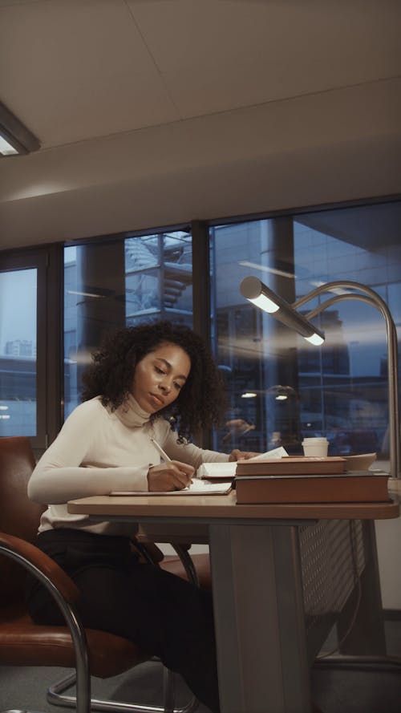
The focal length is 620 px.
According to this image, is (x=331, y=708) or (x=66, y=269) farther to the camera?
(x=66, y=269)

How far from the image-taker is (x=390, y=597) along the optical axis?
3111 millimetres

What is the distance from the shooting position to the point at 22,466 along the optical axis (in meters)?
1.82

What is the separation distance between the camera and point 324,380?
11.6ft

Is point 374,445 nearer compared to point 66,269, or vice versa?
point 374,445

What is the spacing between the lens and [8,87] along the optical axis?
9.59 feet

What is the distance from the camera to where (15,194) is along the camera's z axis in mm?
3566

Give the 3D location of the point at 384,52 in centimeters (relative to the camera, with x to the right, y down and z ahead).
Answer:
(81, -133, 271)

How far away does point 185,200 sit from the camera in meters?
3.57

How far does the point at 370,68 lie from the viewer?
9.28ft

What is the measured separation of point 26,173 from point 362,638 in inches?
116

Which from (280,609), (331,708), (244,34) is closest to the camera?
(280,609)

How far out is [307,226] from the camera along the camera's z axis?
3.69m

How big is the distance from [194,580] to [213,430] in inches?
68.6

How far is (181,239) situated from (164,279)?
11.0 inches

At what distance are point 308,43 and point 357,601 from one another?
2.24 metres

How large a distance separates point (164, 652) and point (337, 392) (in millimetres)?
2398

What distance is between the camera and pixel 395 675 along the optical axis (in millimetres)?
2227

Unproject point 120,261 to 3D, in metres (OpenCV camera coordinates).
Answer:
(-0.53, -0.63, 4.10)

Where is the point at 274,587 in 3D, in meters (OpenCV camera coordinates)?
(0.13, 0.40, 1.06)

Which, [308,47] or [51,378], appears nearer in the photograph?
[308,47]

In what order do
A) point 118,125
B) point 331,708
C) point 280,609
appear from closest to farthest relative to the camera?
point 280,609 < point 331,708 < point 118,125

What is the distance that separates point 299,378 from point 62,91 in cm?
196
